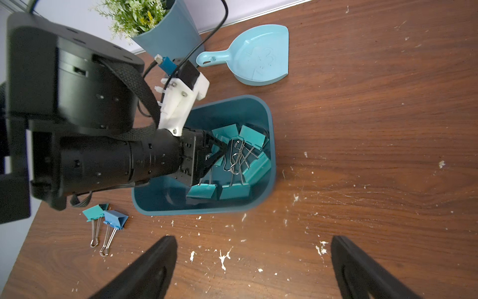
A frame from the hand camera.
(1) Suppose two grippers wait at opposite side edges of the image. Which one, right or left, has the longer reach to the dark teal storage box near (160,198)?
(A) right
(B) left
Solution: (A) right
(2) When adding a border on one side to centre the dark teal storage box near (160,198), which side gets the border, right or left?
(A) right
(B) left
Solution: (B) left
